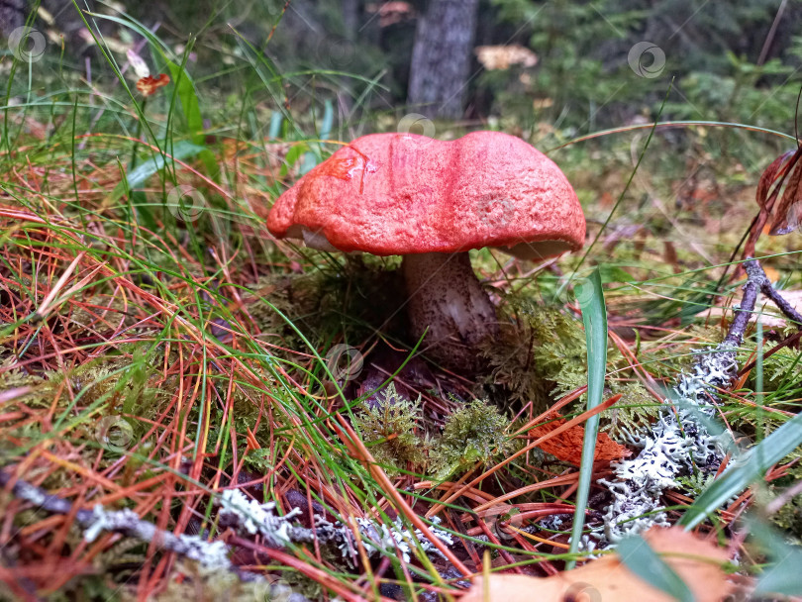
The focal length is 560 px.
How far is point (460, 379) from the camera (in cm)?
21.1
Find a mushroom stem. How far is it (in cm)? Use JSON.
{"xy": [449, 307], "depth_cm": 21.4}
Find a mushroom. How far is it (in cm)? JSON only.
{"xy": [437, 221], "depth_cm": 17.0}
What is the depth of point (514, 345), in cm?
20.7
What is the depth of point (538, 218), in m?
0.171
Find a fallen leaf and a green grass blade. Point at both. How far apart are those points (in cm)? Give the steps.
Fallen leaf: at (767, 199), depth ≈ 20.2 cm
Green grass blade: at (595, 392), depth ≈ 14.8 cm
Offset in the image plane ≈ 10.2 cm
Depth offset = 20.2 - 14.8 = 5.4 cm
Distance = √(offset in the image plane² + depth offset²) = √(10.2² + 5.4²) = 11.5 cm
